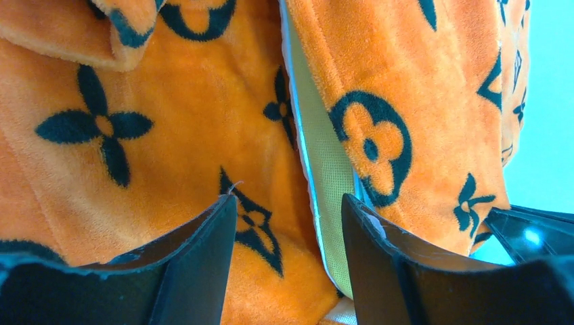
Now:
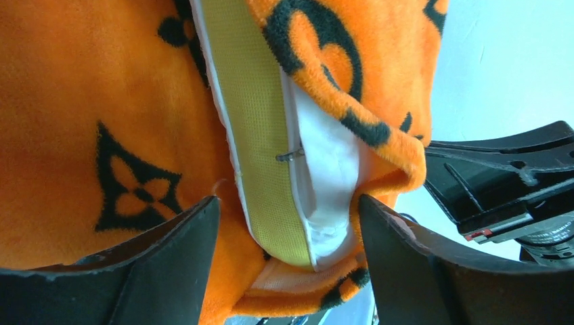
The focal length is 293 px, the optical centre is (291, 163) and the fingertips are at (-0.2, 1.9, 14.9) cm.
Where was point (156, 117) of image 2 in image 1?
[255, 167]
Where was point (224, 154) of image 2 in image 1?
[305, 202]
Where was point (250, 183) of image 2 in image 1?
[326, 223]
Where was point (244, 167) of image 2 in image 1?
[321, 210]
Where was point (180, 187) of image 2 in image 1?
[271, 221]
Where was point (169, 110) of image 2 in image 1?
[264, 163]
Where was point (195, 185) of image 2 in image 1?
[283, 223]
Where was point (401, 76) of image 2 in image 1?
[450, 143]
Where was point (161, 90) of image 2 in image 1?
[260, 149]
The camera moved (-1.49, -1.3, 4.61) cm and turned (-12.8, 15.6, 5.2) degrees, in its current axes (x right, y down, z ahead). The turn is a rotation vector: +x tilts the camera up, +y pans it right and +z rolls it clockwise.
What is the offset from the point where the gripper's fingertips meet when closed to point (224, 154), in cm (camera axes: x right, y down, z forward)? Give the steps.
In image 1: (305, 202)
Lens distortion: small
With the camera's turn undone = (305, 202) rotated by (12.8, -15.6, -5.2) degrees = (225, 138)
Shift in y = 138 − 154 = -16 px
Pixels from centre = 138 − 163 = -25 px
Depth = (focal length × move down − pixels from centre × move ahead) / shift = (293 × (-1.3) − (-25) × 4.61) / (-16) = (-380.9 − (-115.25)) / (-16) = -265.65 / (-16) = 16.6 cm
Right of the camera = (x − centre x) × depth / focal length = (224 − 291) × 16.6 / 293 = -3.8 cm
Down from the camera = (y − centre y) × depth / focal length = (154 − 163) × 16.6 / 293 = -0.5 cm
From the fingertips = (right, down, depth) − fingertips = (-3.8, -0.5, 16.6) − (-0.2, 1.9, 14.9) = (-3.6, -2.4, 1.7) cm
Would closing now pinch that exact spot? no
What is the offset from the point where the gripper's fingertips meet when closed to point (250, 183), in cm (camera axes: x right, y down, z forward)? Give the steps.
In image 1: (326, 223)
Lens distortion: small
With the camera's turn undone = (326, 223) rotated by (12.8, -15.6, -5.2) degrees = (248, 157)
Shift in y = 157 − 183 = -26 px
Pixels from centre = 157 − 163 = -6 px
Depth = (focal length × move down − pixels from centre × move ahead) / shift = (293 × (-1.3) − (-6) × 4.61) / (-26) = (-380.9 − (-27.66)) / (-26) = -353.24 / (-26) = 13.6 cm
Right of the camera = (x − centre x) × depth / focal length = (250 − 291) × 13.6 / 293 = -1.9 cm
Down from the camera = (y − centre y) × depth / focal length = (183 − 163) × 13.6 / 293 = 0.9 cm
From the fingertips = (right, down, depth) − fingertips = (-1.9, 0.9, 13.6) − (-0.2, 1.9, 14.9) = (-1.7, -1.0, -1.3) cm
Would closing now pinch that exact spot? maybe
